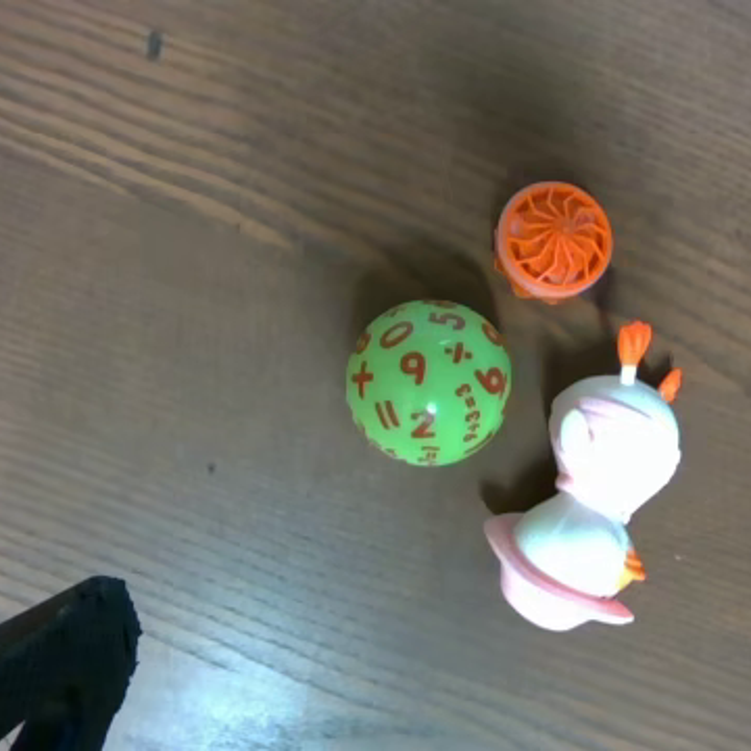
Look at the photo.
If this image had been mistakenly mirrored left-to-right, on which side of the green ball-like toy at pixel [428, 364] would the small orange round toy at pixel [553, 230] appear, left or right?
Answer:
left
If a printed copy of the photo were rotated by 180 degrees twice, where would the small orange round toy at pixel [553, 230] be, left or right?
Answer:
right
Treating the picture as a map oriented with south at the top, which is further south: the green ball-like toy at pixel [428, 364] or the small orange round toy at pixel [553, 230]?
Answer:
the small orange round toy
